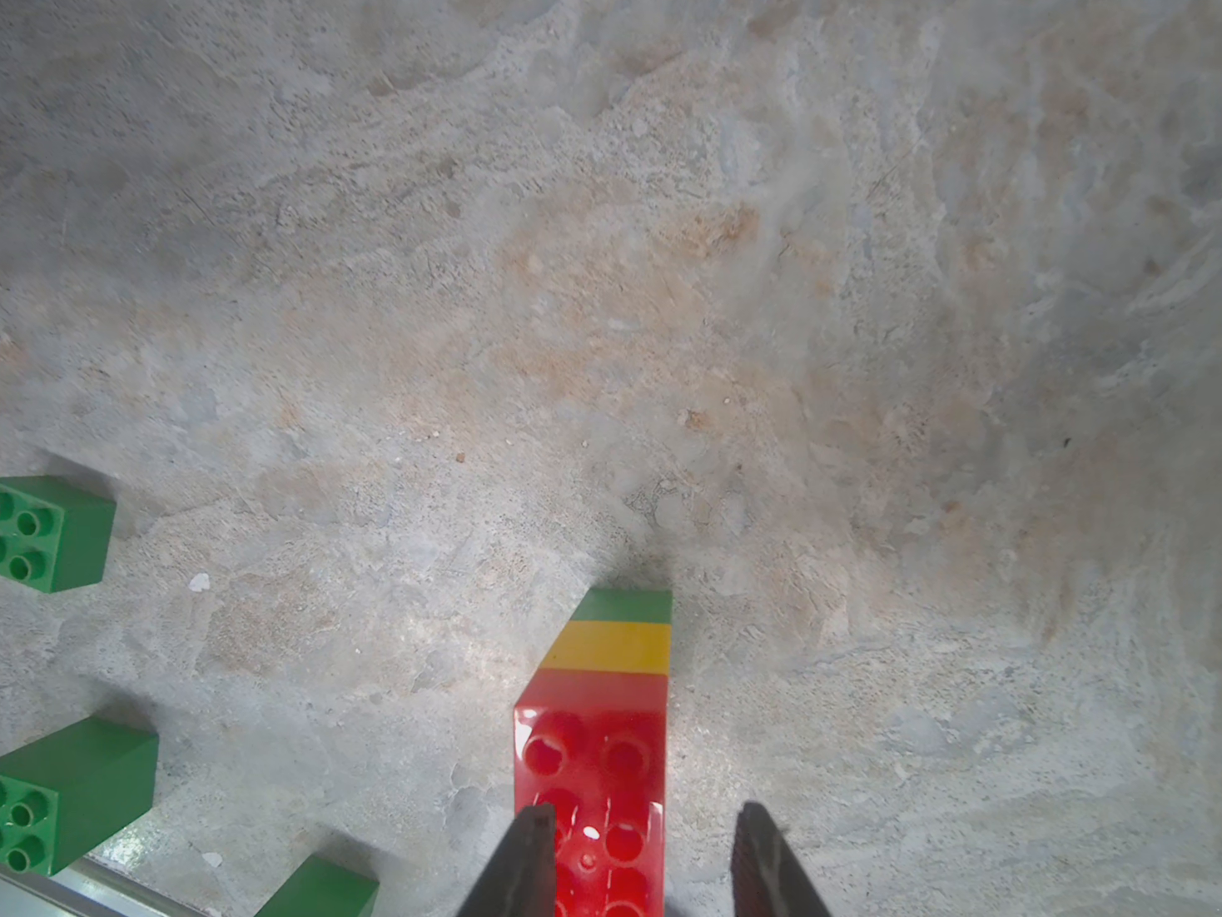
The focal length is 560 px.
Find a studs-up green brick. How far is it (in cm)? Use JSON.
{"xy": [56, 796], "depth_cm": 19.9}
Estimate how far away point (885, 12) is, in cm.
18.6
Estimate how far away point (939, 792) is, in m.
0.209
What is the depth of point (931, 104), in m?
0.187
